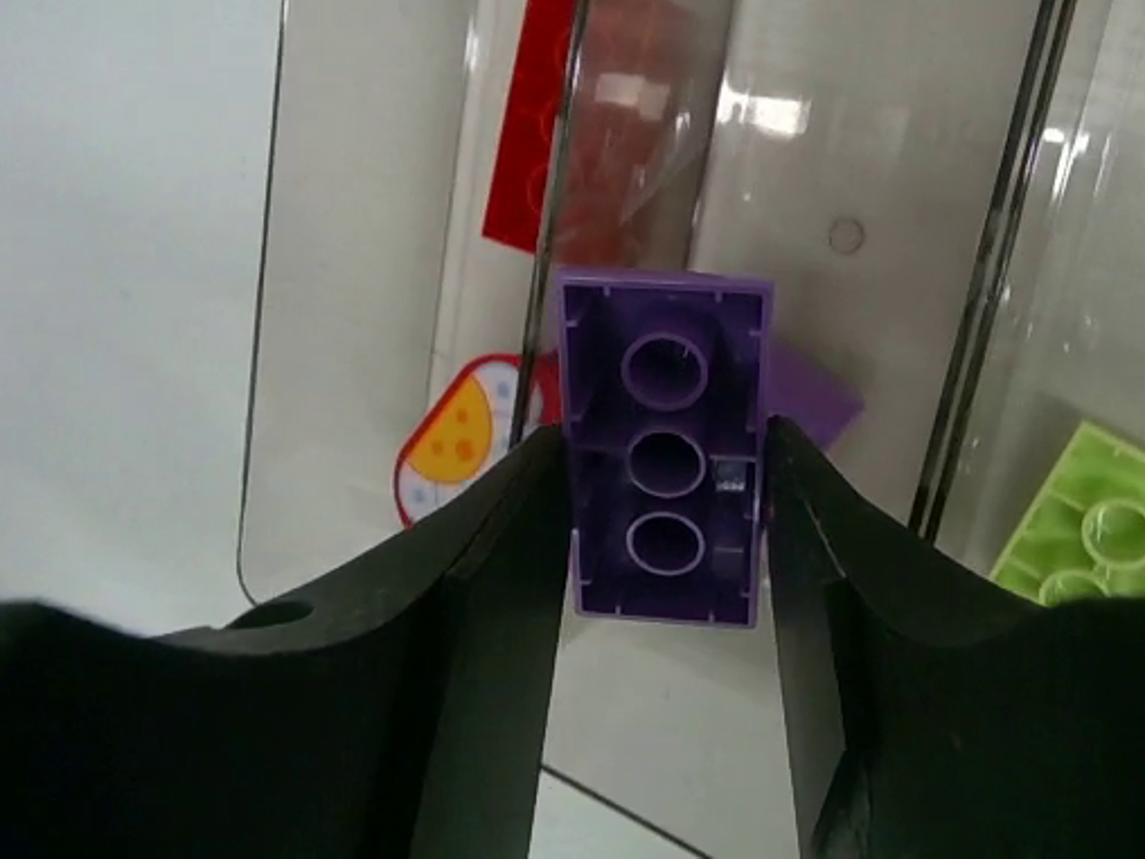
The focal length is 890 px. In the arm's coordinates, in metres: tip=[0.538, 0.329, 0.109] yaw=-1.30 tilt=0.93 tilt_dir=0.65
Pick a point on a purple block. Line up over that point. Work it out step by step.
Purple block: pixel (663, 350)
Spot straight below the gripper: (669, 439)
Gap right in the image ≈ 0.005 m
Gap up in the image ≈ 0.015 m
Image right, in the arm's axes = (cos(yaw), sin(yaw)) = (cos(-1.30), sin(-1.30)) = (0.267, -0.964)
Image up, in the arm's axes = (-sin(yaw), cos(yaw)) = (0.964, 0.267)
Move = gap right · image right + gap up · image up = 0.005 · (0.267, -0.964) + 0.015 · (0.964, 0.267) = (0.016, -0.001) m
Goal = tip + move = (0.538, 0.329) + (0.016, -0.001) = (0.554, 0.328) m
Length of the move = √(0.016² + (-0.001)²) = 0.016 m
Lined up already (within 0.02 m)? 0.016 < 0.02, so yes
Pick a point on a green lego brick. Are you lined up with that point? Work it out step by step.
Green lego brick: pixel (1119, 521)
Spot straight below the gripper: (669, 439)
Gap right in the image ≈ 0.067 m
Gap up in the image ≈ -0.019 m
Image right, in the arm's axes = (cos(yaw), sin(yaw)) = (cos(-1.30), sin(-1.30)) = (0.267, -0.964)
Image up, in the arm's axes = (-sin(yaw), cos(yaw)) = (0.964, 0.267)
Move = gap right · image right + gap up · image up = 0.067 · (0.267, -0.964) + (-0.019) · (0.964, 0.267) = (0.000, -0.070) m
Goal = tip + move = (0.538, 0.329) + (0.000, -0.070) = (0.538, 0.259) m
Length of the move = √(0.000² + (-0.070)²) = 0.070 m
Lined up (within 0.02 m)? 0.070 ≥ 0.02, so no
